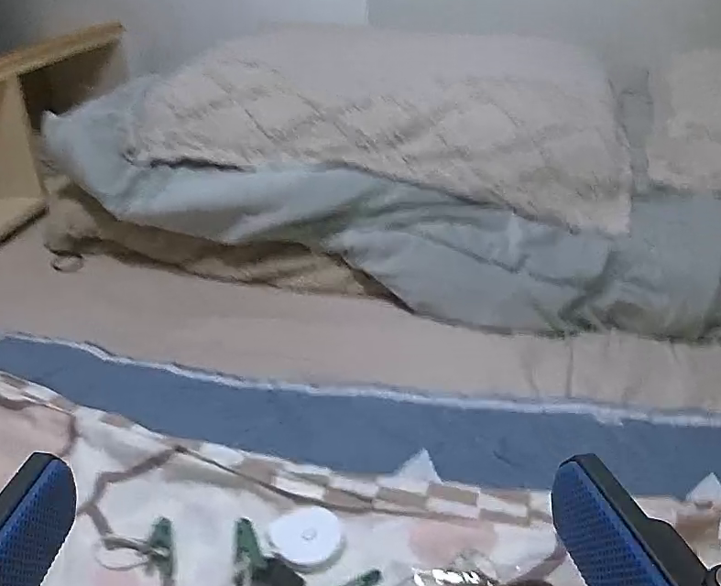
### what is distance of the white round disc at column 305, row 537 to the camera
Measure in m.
0.384 m

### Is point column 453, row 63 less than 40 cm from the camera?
no

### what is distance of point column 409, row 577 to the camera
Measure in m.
0.359 m

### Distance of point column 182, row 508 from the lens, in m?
0.416 m

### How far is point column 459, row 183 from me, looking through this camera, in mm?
632 mm

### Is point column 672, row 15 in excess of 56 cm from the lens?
yes

